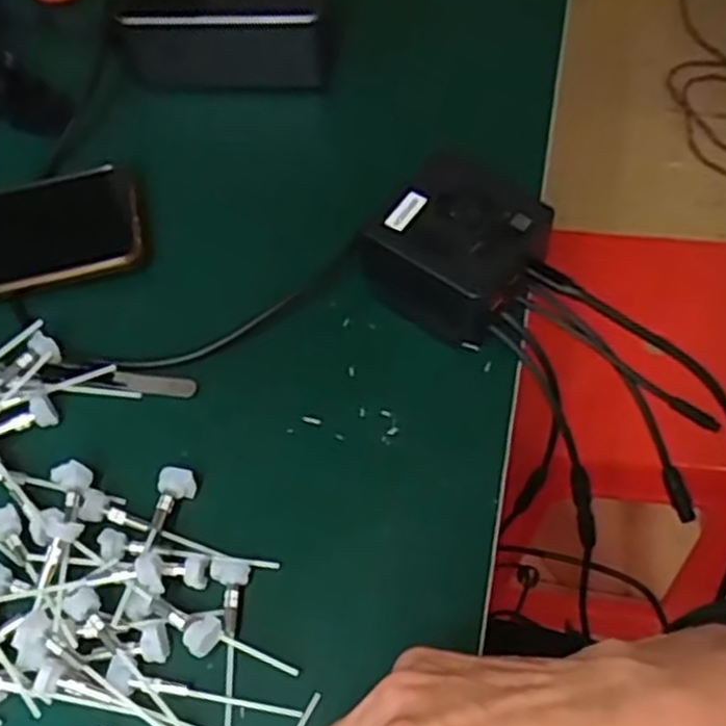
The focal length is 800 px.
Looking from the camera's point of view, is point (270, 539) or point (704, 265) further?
point (704, 265)

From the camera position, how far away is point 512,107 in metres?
1.013

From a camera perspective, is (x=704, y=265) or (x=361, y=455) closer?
(x=361, y=455)

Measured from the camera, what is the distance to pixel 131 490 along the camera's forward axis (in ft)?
1.348

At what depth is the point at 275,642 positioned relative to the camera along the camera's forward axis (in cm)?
36.0

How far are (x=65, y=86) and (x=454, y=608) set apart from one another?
0.436 m

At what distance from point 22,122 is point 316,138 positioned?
0.195 m

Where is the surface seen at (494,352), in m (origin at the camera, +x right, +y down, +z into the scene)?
(0.073, -0.001, 0.458)

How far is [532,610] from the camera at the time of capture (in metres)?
0.962

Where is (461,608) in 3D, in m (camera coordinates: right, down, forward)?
(0.047, 0.120, 0.369)

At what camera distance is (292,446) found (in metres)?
0.427

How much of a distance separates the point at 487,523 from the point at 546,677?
0.483ft

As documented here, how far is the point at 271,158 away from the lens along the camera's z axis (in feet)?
1.964

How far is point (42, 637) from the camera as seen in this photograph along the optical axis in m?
0.344

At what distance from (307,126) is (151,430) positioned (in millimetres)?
261

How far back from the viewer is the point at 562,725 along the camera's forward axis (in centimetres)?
23.1

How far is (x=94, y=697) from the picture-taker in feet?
1.106

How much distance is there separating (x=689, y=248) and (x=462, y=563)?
0.612 m

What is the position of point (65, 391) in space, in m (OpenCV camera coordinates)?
(-0.166, 0.020, 0.446)

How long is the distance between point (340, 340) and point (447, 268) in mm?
75
